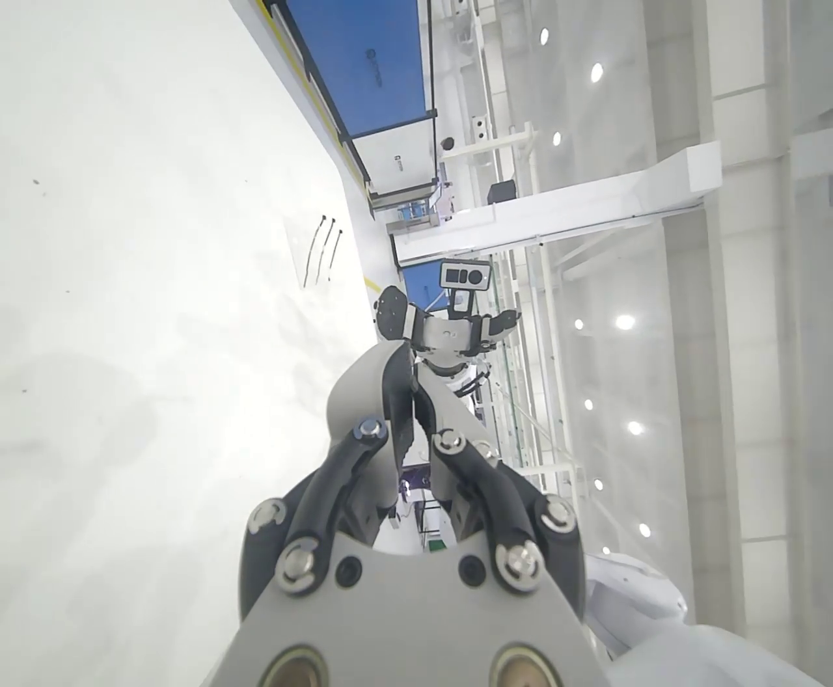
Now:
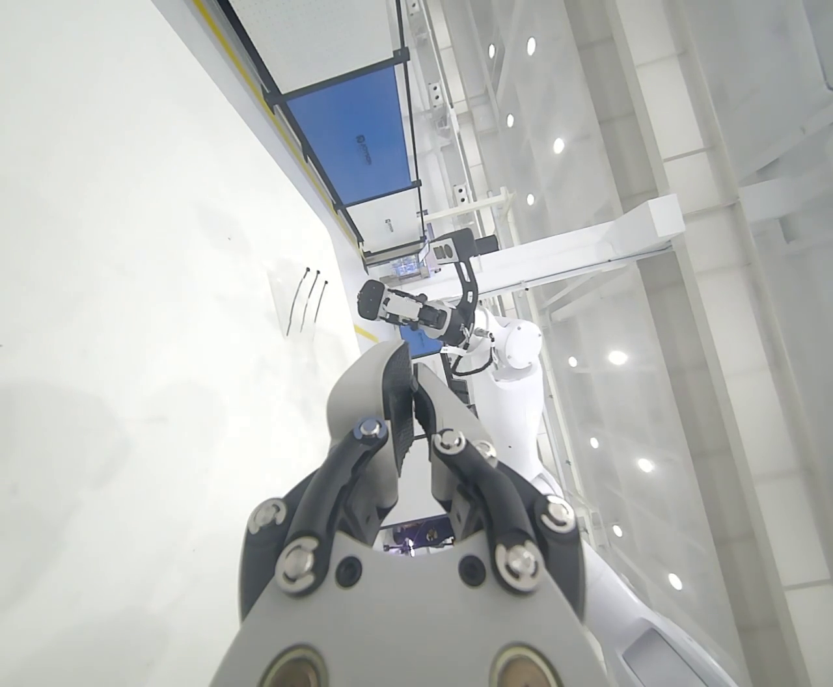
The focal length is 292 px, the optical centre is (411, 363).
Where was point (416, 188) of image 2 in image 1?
[431, 120]
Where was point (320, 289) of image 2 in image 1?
[335, 238]
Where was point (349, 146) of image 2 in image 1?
[359, 62]
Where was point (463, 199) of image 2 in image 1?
[482, 134]
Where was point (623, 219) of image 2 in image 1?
[656, 169]
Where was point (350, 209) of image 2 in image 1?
[357, 142]
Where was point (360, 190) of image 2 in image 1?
[368, 119]
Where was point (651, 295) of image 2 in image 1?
[670, 257]
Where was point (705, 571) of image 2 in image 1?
[676, 525]
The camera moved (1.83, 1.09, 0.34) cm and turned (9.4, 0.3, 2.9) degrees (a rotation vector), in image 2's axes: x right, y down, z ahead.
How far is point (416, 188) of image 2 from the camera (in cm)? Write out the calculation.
Match in image 1: (431, 120)
Lens distortion: small
Without the rotation = (431, 120) rotated by (-9.4, -0.3, -2.9) degrees = (418, 191)
Shift in y = 191 − 188 = 3 px, too small to triangulate
Estimated depth ≈ 280.3 cm
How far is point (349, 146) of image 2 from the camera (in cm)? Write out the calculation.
Match in image 1: (359, 62)
Lens distortion: small
Without the rotation = (359, 62) rotated by (-9.4, -0.3, -2.9) degrees = (352, 149)
Shift in x = 352 − 349 = 3 px, too small to triangulate
Estimated depth ≈ 218.9 cm
